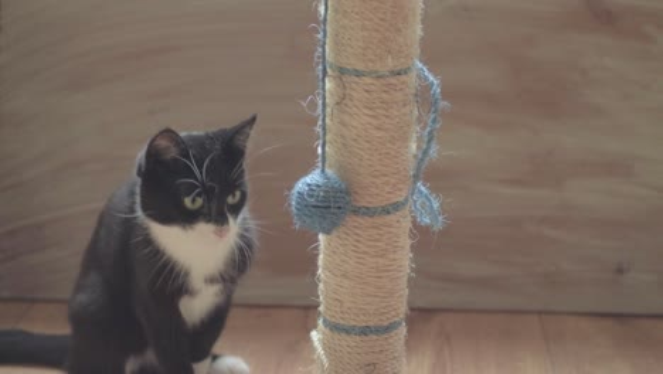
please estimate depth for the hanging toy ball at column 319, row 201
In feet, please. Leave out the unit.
4.6
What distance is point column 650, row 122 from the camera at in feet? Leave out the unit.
5.8
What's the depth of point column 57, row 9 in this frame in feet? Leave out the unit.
5.8
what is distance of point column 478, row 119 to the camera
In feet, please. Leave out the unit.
5.8
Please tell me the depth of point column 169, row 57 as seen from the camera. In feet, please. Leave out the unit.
5.8
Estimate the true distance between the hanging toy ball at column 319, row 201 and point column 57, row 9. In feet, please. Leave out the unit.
1.7
